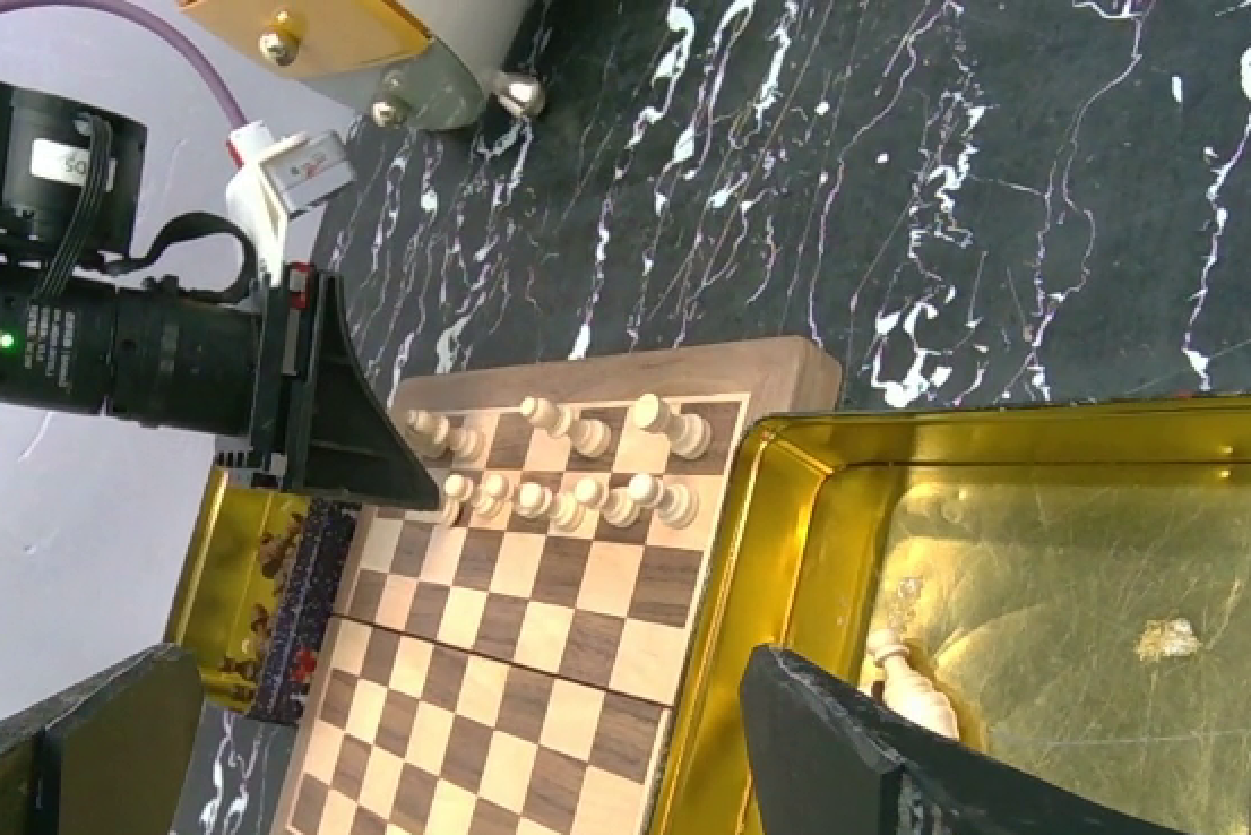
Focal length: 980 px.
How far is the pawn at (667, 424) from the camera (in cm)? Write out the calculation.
Actual size ≈ 3.3 cm
Edges: (631, 407), (706, 444)
Apparent size = √((706 − 631)² + (444 − 407)²) = 84 px
Depth = focal length × actual size / apparent size = 980 × 3.3 / 84 = 38.5 cm
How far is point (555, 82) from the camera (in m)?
0.588
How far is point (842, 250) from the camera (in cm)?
38.5
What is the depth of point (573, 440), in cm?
42.5
